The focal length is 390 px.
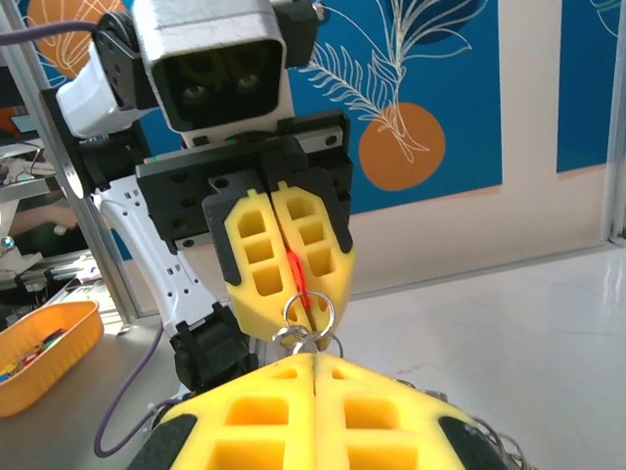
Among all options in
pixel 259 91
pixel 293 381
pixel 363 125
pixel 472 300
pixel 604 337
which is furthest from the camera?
pixel 363 125

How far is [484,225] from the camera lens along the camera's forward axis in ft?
2.563

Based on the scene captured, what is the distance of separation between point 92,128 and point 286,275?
1.146 ft

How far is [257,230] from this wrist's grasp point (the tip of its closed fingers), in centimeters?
7.5

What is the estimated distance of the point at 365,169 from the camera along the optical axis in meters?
0.723

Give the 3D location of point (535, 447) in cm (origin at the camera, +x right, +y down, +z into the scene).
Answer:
(22.9, 21.7, 38.7)

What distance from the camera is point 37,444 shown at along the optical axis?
0.523 m

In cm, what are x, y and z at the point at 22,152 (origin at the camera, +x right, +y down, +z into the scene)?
(-58.3, -16.7, 77.0)

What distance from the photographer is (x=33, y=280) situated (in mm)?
1126

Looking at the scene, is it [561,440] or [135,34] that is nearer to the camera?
[135,34]

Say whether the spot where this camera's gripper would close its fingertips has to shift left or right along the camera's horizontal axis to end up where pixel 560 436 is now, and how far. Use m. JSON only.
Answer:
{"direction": "right", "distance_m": 0.257}

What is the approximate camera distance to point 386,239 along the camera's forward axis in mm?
780

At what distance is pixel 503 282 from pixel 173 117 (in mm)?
663

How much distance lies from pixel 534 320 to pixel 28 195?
947 mm

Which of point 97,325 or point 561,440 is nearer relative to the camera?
point 561,440

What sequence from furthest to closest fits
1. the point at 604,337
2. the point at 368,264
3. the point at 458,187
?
the point at 368,264 > the point at 458,187 > the point at 604,337

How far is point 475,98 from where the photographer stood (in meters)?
0.687

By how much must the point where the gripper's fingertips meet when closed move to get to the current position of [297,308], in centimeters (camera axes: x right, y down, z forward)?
(-0.6, -0.7, 4.6)

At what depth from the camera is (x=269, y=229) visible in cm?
14.9

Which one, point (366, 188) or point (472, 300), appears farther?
point (366, 188)

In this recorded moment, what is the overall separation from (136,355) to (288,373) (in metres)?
0.687

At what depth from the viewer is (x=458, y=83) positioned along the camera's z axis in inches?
26.62

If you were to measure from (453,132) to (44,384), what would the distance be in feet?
2.681

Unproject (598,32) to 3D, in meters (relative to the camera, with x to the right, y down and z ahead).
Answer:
(0.495, -0.348, 0.658)

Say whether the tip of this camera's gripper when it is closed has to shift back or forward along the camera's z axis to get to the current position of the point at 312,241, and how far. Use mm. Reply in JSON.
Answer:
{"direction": "forward", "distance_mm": 61}

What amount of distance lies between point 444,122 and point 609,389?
474mm

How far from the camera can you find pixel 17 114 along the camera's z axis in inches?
30.02
